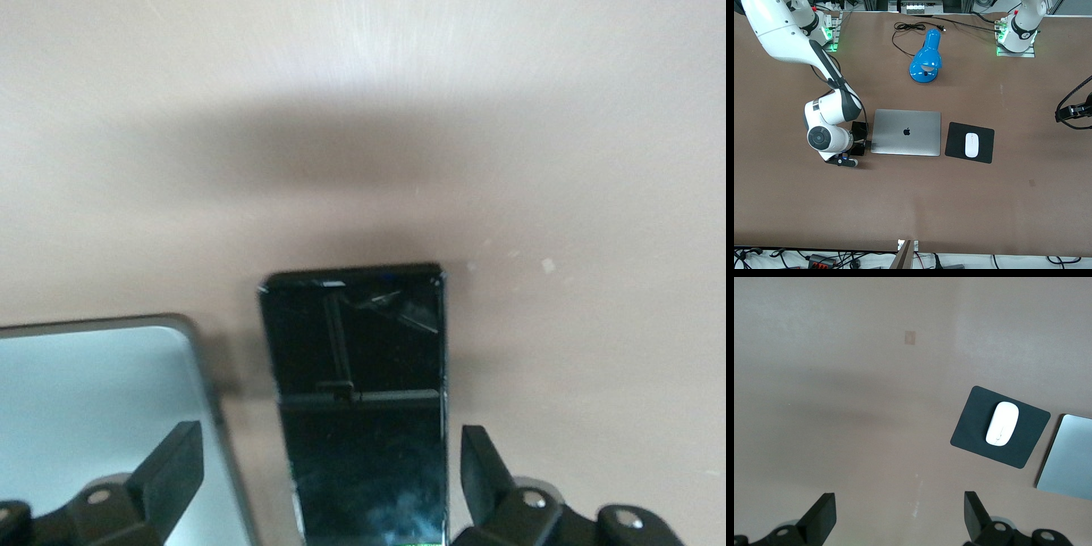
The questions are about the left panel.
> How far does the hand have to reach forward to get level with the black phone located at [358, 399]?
Close to 1.7 centimetres.
